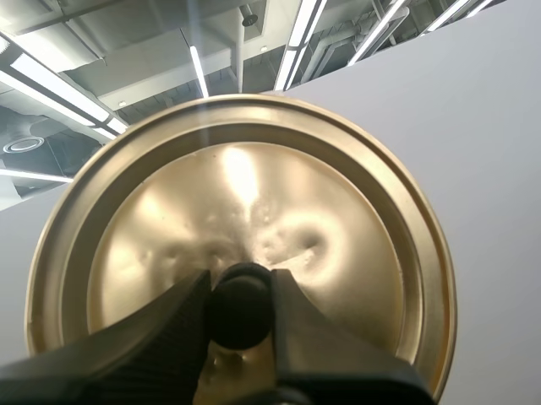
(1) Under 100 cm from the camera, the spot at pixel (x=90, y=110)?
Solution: No
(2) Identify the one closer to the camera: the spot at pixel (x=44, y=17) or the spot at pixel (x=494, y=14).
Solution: The spot at pixel (x=494, y=14)
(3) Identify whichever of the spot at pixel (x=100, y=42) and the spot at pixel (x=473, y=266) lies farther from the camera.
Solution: The spot at pixel (x=100, y=42)
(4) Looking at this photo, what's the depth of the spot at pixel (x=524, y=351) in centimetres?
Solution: 40.1 cm
